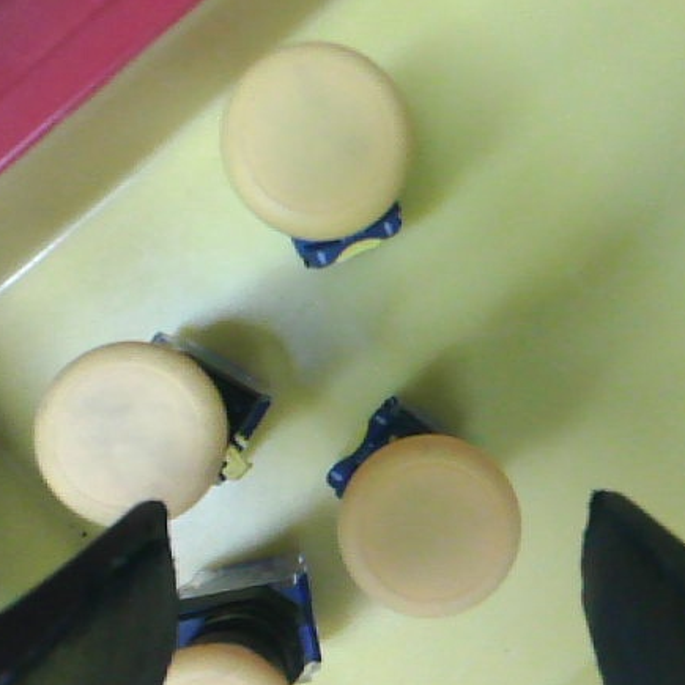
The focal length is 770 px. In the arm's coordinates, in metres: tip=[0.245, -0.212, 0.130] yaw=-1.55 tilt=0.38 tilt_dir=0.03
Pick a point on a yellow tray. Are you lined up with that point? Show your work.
Yellow tray: at (627, 287)
Spot straight below the gripper: (394, 501)
Error right in the image: about 0.071 m
Error up in the image: about 0.050 m
Image right, in the arm's axes = (cos(yaw), sin(yaw)) = (cos(-1.55), sin(-1.55)) = (0.021, -1.000)
Image up, in the arm's axes = (-sin(yaw), cos(yaw)) = (1.000, 0.021)
Move = error right * image right + error up * image up = 0.071 * (0.021, -1.000) + 0.050 * (1.000, 0.021) = (0.051, -0.070) m
Target = tip + move = (0.245, -0.212) + (0.051, -0.070) = (0.296, -0.282) m
Length of the move = sqrt(0.051^2 + (-0.070)^2) = 0.087 m
Lined up (within 0.02 m)? 0.087 >= 0.02, so no
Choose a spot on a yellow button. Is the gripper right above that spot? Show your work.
Yellow button: at (315, 122)
Spot straight below the gripper: (394, 501)
Error right in the image: about -0.013 m
Error up in the image: about 0.077 m
Image right, in the arm's axes = (cos(yaw), sin(yaw)) = (cos(-1.55), sin(-1.55)) = (0.021, -1.000)
Image up, in the arm's axes = (-sin(yaw), cos(yaw)) = (1.000, 0.021)
Move = error right * image right + error up * image up = -0.013 * (0.021, -1.000) + 0.077 * (1.000, 0.021) = (0.077, 0.015) m
Target = tip + move = (0.245, -0.212) + (0.077, 0.015) = (0.322, -0.197) m
Length of the move = sqrt(0.077^2 + 0.015^2) = 0.078 m
Lined up (within 0.02 m)? 0.078 >= 0.02, so no
